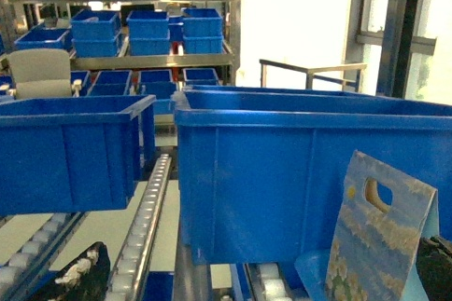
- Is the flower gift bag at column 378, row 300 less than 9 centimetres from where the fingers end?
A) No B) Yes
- A
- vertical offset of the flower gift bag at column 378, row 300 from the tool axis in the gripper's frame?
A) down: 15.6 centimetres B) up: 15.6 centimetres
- A
